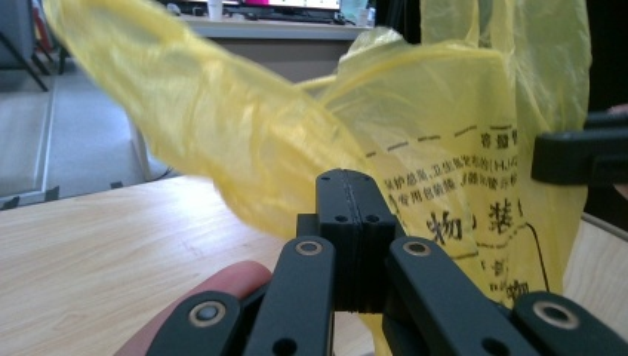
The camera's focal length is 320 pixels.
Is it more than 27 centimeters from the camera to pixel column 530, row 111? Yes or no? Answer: no
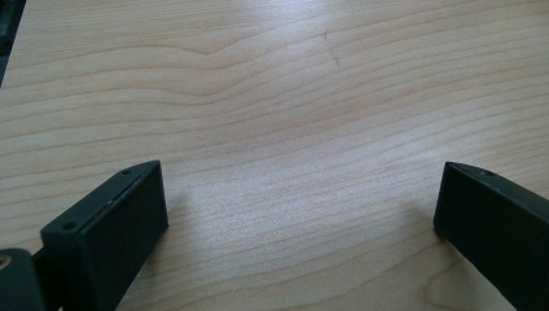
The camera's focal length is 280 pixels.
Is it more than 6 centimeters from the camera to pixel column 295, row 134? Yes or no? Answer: yes
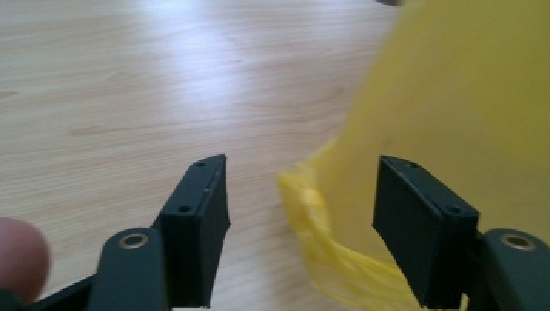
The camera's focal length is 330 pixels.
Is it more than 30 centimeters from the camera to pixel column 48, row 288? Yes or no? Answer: no
